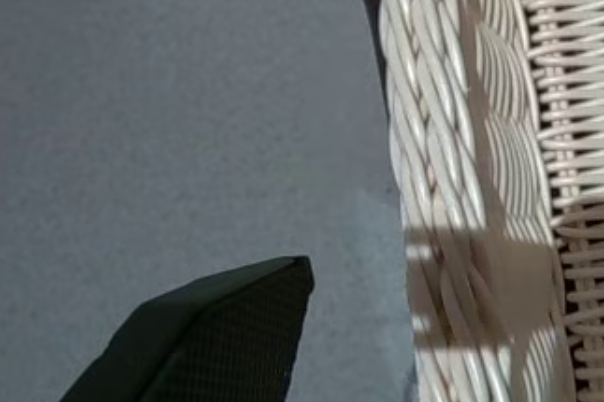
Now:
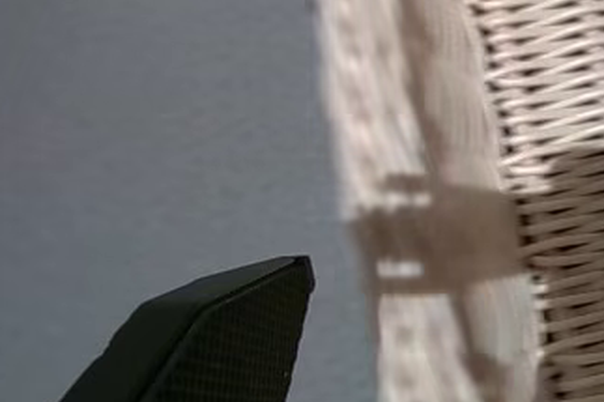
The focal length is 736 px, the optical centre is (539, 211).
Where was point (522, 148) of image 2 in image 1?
[557, 123]
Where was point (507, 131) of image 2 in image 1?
[544, 106]
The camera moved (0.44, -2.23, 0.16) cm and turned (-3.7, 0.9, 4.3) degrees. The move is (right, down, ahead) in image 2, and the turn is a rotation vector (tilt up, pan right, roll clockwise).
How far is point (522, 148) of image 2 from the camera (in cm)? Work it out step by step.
Same point in image 1: (557, 123)
Lens distortion: small
Corrected for the turn = (557, 123) rotated by (3.7, -0.9, -4.3) degrees = (537, 74)
Parallax in y = 74 − 148 = -74 px
Pixels from centre = 74 − 211 = -137 px
Depth = (focal length × move down − pixels from centre × move ahead) ÷ parallax = (736 × (-2.23) − (-137) × 0.16) ÷ (-74) = (-1641.28 − (-21.92)) ÷ (-74) = -1619.36 ÷ (-74) = 21.9 cm
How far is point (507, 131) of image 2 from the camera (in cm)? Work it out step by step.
Same point in image 1: (544, 106)
Lens distortion: small
Corrected for the turn = (544, 106) rotated by (3.7, -0.9, -4.3) degrees = (523, 57)
Parallax in y = 57 − 131 = -74 px
Pixels from centre = 57 − 211 = -154 px
Depth = (focal length × move down − pixels from centre × move ahead) ÷ parallax = (736 × (-2.23) − (-154) × 0.16) ÷ (-74) = (-1641.28 − (-24.64)) ÷ (-74) = -1616.64 ÷ (-74) = 21.8 cm
